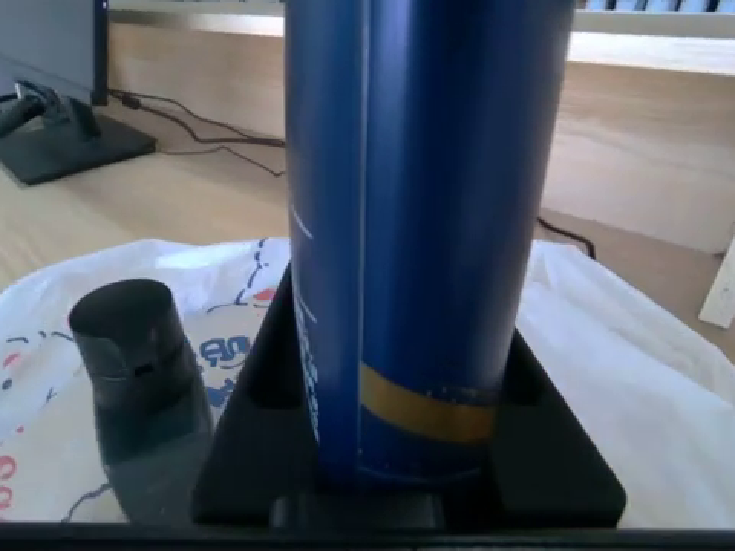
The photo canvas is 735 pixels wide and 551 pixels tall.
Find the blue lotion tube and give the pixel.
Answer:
(420, 215)

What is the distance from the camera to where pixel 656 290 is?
15.27 inches

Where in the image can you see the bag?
[650,368]

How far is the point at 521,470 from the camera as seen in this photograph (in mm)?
71

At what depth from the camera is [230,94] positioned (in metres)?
0.693

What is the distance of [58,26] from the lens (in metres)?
0.533
